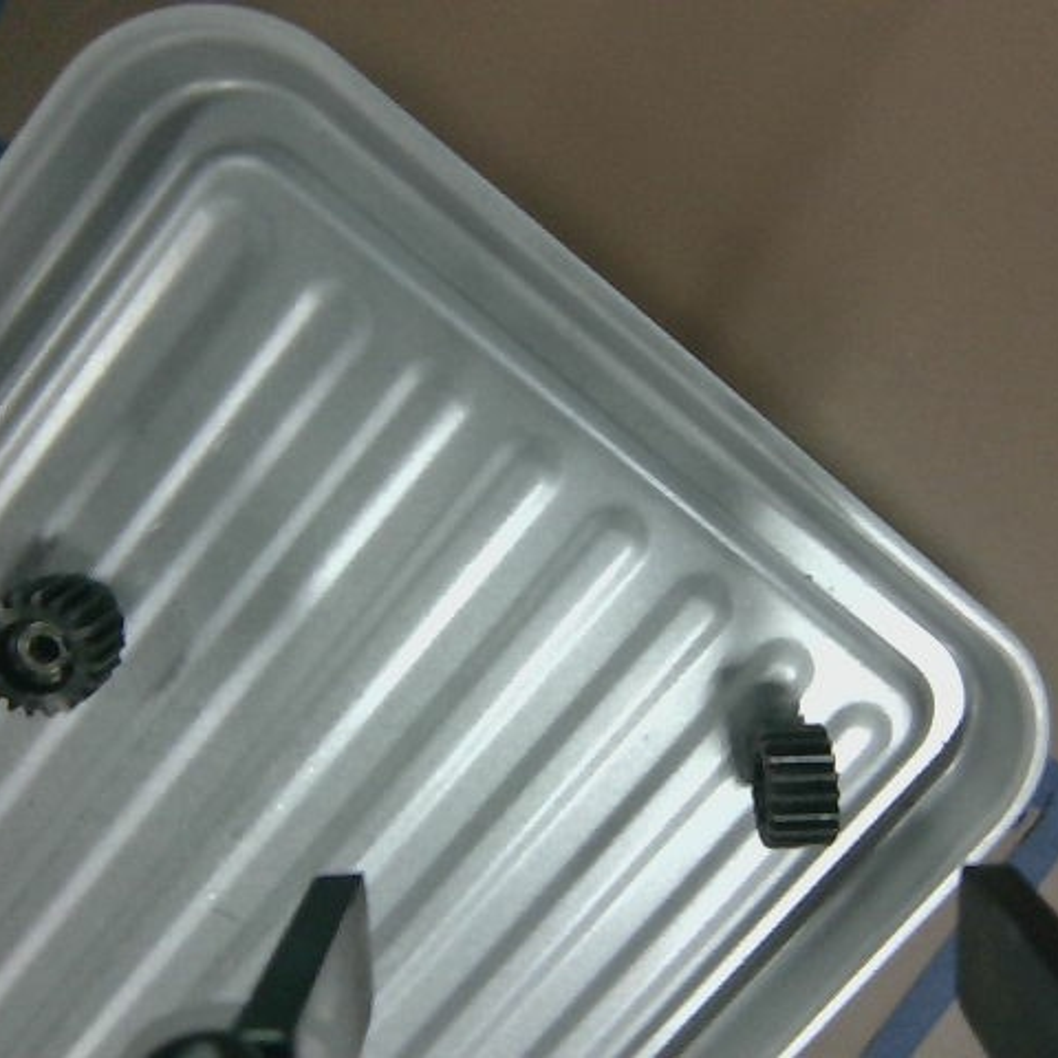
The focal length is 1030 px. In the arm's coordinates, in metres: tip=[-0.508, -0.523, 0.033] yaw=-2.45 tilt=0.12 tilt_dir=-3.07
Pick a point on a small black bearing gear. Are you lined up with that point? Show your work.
Small black bearing gear: pixel (45, 644)
Where the gripper would land: (607, 738)
Gap right in the picture ≈ -0.114 m
Gap up in the picture ≈ 0.029 m
Picture right, in the arm's axes = (cos(yaw), sin(yaw)) = (cos(-2.45), sin(-2.45)) = (-0.770, -0.638)
Picture up, in the arm's axes = (-sin(yaw), cos(yaw)) = (0.638, -0.770)
Move = gap right · picture right + gap up · picture up = -0.114 · (-0.770, -0.638) + 0.029 · (0.638, -0.770) = (0.106, 0.050) m
Target = tip + move = (-0.508, -0.523) + (0.106, 0.050) = (-0.402, -0.473) m
Distance to move = √(0.106² + 0.050²) = 0.117 m
Lined up (within 0.02 m)? 0.117 ≥ 0.02, so no
